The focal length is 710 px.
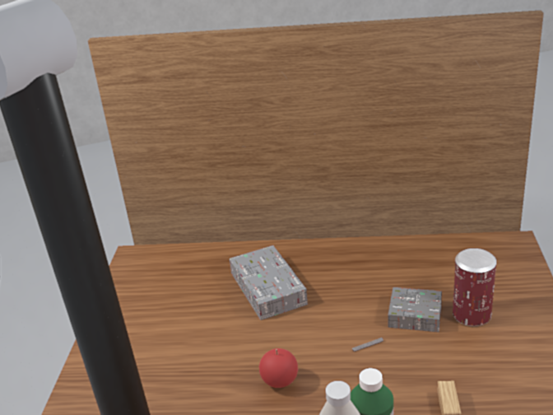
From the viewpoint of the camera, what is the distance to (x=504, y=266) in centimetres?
134.5

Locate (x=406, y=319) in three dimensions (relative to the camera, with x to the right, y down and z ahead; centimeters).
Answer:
(22.1, 19.2, 120.6)

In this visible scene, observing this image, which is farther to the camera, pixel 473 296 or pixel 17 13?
pixel 473 296

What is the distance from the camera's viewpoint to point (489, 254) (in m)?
1.18

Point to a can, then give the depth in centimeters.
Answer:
[474, 286], 116.0 centimeters

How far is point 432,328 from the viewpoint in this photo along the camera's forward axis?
3.941 feet

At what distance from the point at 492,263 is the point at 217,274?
0.53 m

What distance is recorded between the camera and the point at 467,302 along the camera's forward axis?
1.18 meters

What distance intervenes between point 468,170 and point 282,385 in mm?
679

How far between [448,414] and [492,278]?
25.5cm

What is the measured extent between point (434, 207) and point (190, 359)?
2.196 ft

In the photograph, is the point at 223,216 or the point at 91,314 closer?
the point at 91,314

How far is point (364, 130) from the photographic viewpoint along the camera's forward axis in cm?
148.5

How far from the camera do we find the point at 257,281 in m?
1.31

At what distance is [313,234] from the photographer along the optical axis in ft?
5.34

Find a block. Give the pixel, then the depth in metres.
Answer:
(448,398), 1.041 metres

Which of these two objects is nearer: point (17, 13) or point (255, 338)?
point (17, 13)

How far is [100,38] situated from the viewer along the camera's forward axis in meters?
1.43

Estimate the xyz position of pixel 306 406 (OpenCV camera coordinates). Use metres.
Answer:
(0.046, 0.305, 1.087)

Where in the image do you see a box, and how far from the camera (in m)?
[415,310], 1.213 m
